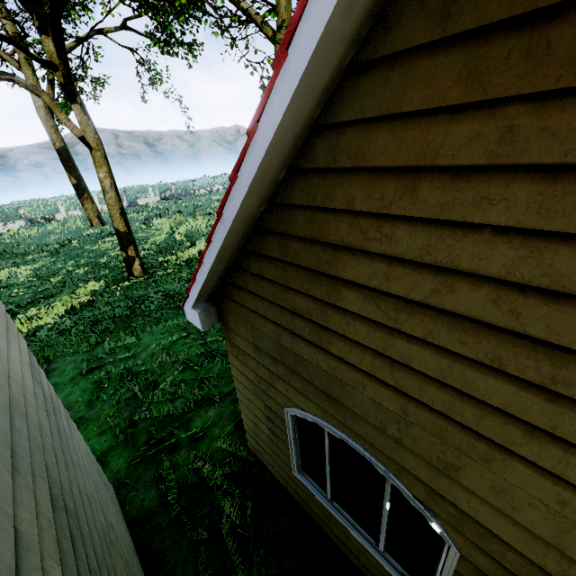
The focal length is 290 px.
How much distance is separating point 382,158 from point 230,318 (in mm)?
2811

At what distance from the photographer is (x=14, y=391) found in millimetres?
2240

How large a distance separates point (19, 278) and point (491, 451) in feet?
70.1

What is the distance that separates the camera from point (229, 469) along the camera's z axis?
5336mm

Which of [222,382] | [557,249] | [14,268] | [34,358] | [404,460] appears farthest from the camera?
[14,268]

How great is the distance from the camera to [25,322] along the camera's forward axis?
36.9 feet

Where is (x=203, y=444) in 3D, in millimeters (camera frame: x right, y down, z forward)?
(-1718, 3187, 5879)

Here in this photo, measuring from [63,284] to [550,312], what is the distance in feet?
58.5

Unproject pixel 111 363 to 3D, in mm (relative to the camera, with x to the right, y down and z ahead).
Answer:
(-5229, 2222, 8516)

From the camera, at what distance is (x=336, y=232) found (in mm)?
2006

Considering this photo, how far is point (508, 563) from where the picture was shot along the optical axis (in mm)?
1918

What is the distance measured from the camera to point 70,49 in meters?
21.8

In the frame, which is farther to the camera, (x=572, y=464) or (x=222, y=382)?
(x=222, y=382)

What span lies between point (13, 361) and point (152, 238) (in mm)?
20577

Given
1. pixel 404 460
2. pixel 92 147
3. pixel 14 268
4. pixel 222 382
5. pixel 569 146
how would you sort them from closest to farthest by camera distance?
pixel 569 146 → pixel 404 460 → pixel 222 382 → pixel 92 147 → pixel 14 268

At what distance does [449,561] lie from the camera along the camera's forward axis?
235 cm

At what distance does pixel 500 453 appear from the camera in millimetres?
1700

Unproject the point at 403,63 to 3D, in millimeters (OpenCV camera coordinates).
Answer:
(543, -1054, 1352)

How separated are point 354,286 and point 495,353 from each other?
0.90m

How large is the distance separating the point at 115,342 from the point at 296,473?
26.2ft

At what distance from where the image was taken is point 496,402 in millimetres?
1600

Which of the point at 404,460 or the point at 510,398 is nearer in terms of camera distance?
the point at 510,398

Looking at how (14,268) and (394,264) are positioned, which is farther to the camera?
(14,268)
